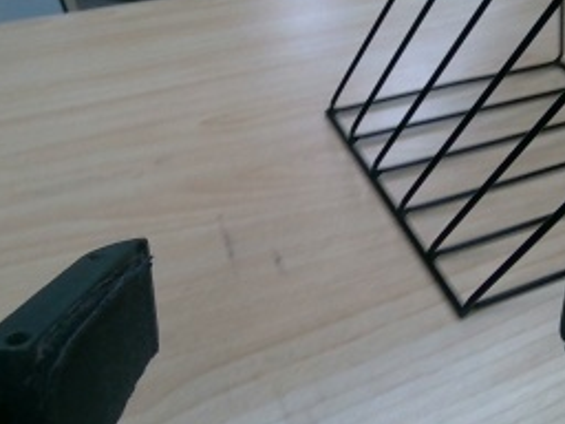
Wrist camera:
Input: In three-dimensional space, how far apart are pixel (91, 14) and pixel (219, 416)? Report lengths in cm. Reply in plain English.
Output: 35.4 cm or so.
Input: Say whether pixel (219, 416) is located less than 8 cm from the camera that shot this. Return a boolean.
Output: false
Input: How far back from the lens is pixel (91, 14)? Report lengths in cm. Reply in plain English.
Output: Around 40.8 cm.
Input: Which is farther out, pixel (56, 7) or pixel (460, 140)? Reply in plain English.
Output: It would be pixel (56, 7).
